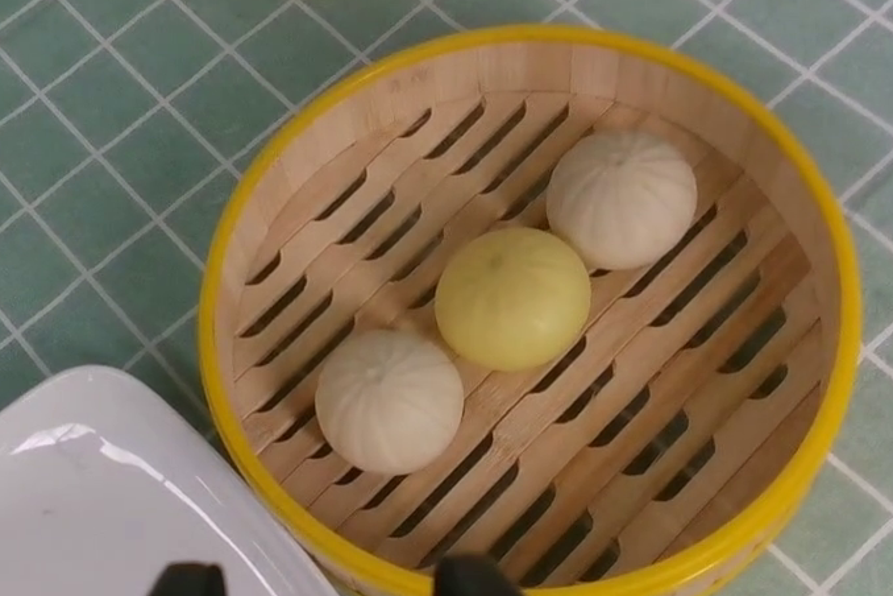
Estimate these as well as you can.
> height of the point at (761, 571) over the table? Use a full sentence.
The point at (761, 571) is 0.0 inches above the table.
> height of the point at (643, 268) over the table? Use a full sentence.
Measured up from the table, the point at (643, 268) is at 1.0 inches.
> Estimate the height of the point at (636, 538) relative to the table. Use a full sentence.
Measured up from the table, the point at (636, 538) is at 1.0 inches.
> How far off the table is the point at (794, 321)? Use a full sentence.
Relative to the table, the height of the point at (794, 321) is 1.1 inches.
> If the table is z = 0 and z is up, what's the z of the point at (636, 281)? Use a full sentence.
The point at (636, 281) is 0.9 inches above the table.
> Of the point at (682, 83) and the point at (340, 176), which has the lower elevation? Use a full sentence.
The one that's lower is the point at (340, 176).
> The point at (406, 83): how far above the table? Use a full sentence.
Measured up from the table, the point at (406, 83) is at 2.0 inches.
